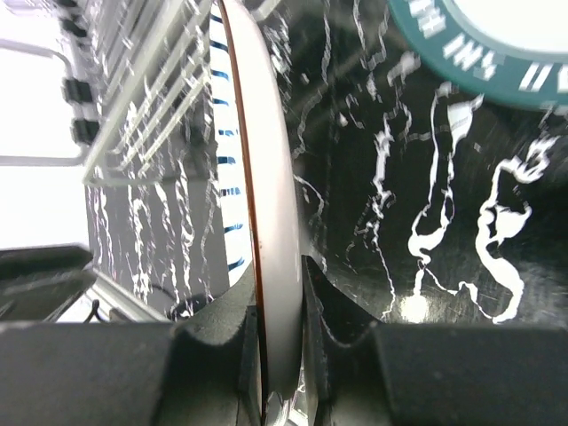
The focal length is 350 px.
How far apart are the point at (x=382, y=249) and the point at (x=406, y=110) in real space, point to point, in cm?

I'd say 9.1cm.

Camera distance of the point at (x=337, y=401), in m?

Estimated at 0.053m.

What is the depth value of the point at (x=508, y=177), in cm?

It's about 18.0cm away.

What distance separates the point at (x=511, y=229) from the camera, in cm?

Maybe 18.2cm.

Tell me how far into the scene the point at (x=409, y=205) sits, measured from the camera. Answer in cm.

I'd estimate 22.0cm.

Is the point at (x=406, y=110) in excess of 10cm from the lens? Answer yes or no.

Yes

